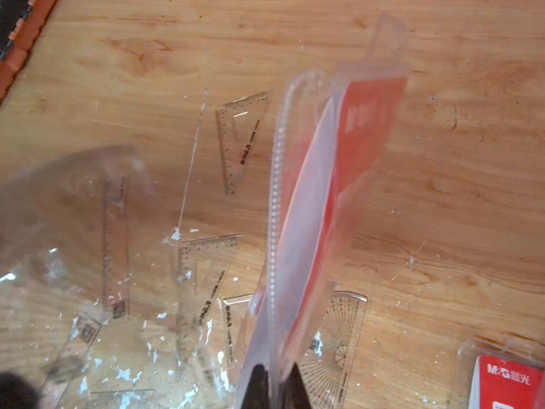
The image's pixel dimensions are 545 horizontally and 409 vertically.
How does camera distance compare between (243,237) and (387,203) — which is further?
(243,237)

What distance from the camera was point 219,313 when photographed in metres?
0.28

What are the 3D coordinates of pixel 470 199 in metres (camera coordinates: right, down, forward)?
(0.179, -0.004, 0.260)

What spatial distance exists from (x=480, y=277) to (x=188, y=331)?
266mm

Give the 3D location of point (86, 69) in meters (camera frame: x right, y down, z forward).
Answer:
(-0.268, -0.181, 0.426)

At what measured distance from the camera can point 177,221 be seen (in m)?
0.32

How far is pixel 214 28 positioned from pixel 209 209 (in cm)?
23.7

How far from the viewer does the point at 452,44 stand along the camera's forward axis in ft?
1.01

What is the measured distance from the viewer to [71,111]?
0.41 meters

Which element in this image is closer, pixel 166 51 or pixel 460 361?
pixel 460 361

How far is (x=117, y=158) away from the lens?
0.36 m

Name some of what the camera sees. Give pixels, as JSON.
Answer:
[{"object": "clear protractor", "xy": [50, 275]}, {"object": "pouch", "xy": [324, 194]}]

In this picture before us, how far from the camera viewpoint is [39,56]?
18.09 inches

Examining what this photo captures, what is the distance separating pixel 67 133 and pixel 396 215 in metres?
0.42

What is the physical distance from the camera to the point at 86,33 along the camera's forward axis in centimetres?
45.0

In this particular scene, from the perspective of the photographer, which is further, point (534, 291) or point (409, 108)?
point (409, 108)

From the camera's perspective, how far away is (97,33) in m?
0.45

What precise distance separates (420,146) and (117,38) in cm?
43.4
